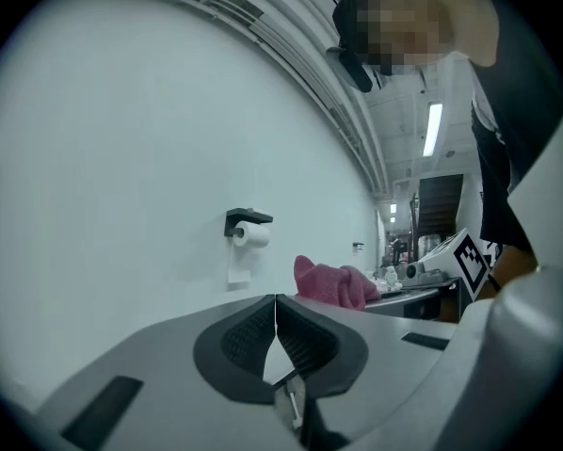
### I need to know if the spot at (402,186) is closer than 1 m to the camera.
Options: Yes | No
No

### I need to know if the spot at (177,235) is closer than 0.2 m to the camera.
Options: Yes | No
No

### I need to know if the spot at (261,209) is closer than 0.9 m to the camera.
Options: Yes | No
Yes

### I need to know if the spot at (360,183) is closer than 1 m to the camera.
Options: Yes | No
No

